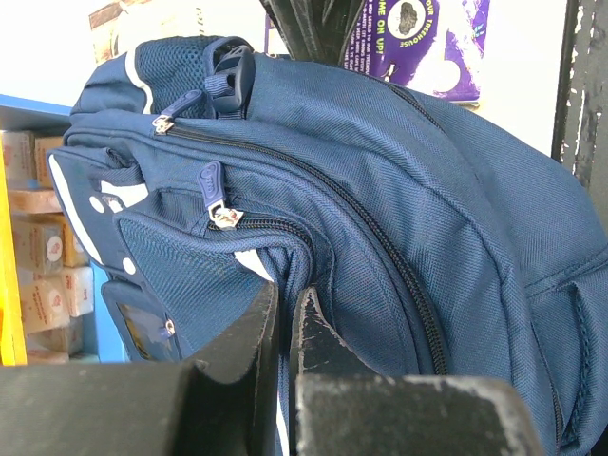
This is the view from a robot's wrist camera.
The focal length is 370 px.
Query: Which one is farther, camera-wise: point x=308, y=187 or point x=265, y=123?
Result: Point x=265, y=123
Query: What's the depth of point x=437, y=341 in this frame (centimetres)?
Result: 14.5 centimeters
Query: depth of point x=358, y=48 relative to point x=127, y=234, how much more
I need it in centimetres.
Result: 12.4 centimeters
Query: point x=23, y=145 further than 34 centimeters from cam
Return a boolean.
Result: True
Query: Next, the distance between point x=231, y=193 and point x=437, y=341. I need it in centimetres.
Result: 10.7 centimeters
